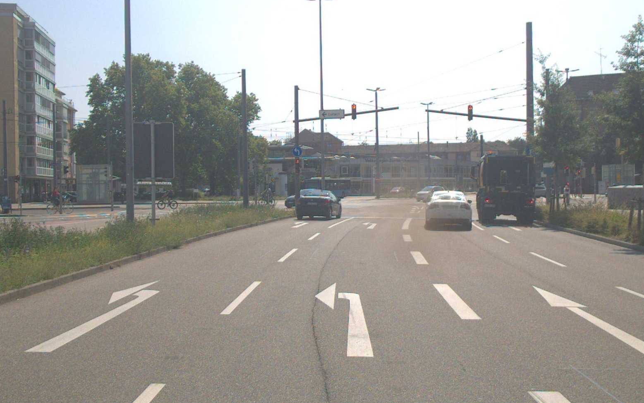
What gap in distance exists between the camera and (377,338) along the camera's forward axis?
711cm

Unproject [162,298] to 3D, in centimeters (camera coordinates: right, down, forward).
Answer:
(-224, 130, 944)

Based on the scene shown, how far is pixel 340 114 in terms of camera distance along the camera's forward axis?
3953 cm

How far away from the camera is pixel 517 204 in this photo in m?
31.1

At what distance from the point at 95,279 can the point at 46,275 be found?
0.92 m

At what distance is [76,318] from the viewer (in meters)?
7.86

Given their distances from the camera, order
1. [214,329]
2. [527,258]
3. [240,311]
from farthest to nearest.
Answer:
[527,258], [240,311], [214,329]

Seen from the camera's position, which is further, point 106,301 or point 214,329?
point 106,301

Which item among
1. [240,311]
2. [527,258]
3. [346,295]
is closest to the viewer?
[240,311]

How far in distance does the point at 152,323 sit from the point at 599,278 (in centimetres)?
820

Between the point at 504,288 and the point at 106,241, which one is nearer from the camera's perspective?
the point at 504,288

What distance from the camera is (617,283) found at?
11385 millimetres

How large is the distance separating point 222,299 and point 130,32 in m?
10.7

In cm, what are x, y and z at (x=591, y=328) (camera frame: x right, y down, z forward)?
(307, 138, 759)

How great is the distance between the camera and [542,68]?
31107 mm

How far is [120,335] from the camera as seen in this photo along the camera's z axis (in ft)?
23.2

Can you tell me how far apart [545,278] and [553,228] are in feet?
51.7

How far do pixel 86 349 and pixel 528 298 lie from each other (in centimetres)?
620

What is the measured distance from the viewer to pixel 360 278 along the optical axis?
38.1 feet

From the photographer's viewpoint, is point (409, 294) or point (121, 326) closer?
point (121, 326)

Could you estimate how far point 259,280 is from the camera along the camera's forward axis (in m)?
11.3

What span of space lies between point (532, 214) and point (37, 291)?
2518cm

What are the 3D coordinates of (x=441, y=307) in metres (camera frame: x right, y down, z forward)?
(1.58, 1.33, 8.84)
